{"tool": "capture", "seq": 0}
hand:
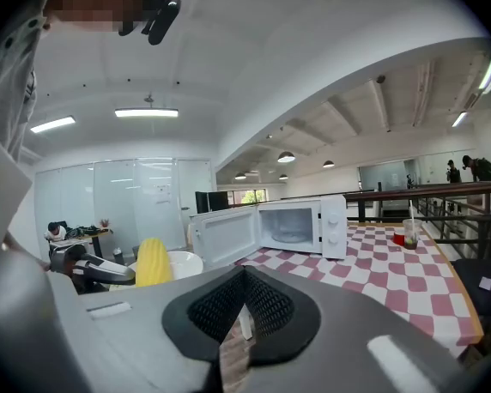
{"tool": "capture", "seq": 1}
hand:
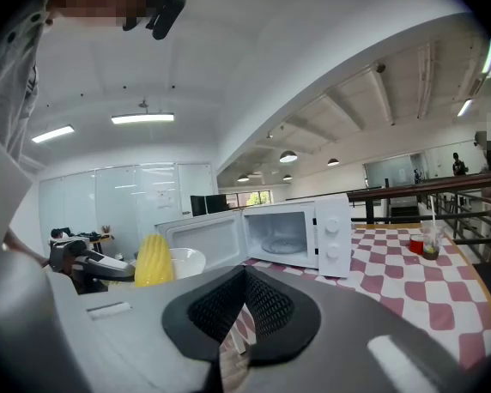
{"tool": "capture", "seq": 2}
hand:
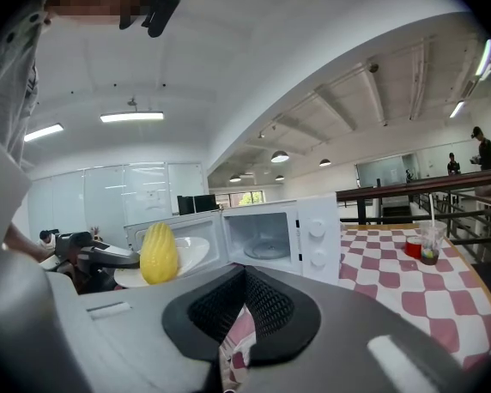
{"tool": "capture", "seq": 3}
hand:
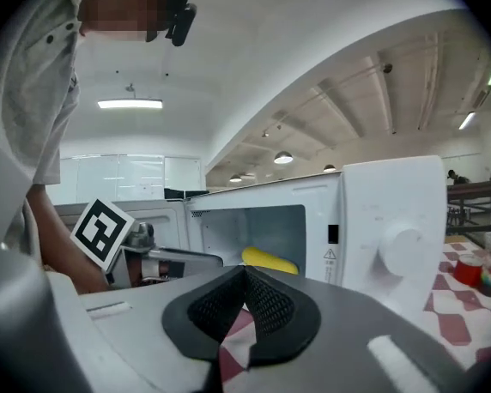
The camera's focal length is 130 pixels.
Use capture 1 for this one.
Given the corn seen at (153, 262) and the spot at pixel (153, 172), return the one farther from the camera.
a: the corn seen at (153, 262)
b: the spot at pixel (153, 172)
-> b
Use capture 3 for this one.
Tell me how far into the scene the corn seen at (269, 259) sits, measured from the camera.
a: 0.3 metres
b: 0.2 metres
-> a
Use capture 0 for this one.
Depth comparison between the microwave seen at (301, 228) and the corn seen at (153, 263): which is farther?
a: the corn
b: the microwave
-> b
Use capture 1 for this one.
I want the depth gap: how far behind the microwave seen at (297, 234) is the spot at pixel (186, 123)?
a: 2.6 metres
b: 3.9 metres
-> a
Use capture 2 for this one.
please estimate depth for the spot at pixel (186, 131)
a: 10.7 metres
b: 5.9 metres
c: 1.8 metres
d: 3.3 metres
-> d
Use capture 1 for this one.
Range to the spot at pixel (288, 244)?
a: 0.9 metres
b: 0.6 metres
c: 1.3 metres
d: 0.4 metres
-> b
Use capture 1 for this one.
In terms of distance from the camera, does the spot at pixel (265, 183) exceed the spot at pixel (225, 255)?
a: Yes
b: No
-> a
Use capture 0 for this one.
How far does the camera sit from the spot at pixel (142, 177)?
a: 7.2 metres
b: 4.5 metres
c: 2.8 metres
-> c
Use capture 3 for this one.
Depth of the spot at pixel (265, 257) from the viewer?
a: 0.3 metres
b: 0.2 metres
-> a
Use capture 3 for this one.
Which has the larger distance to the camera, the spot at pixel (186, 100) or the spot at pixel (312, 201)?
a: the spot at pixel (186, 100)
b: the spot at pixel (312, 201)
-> a
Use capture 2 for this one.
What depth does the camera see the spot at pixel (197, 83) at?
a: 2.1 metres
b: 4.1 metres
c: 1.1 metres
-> a
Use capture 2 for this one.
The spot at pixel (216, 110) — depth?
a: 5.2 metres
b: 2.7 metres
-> b
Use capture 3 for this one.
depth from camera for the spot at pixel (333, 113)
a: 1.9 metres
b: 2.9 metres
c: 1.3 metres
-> b
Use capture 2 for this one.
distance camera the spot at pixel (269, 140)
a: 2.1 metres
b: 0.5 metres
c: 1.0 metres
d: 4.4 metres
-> d
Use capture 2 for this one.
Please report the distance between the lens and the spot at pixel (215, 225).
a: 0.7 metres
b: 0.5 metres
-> b
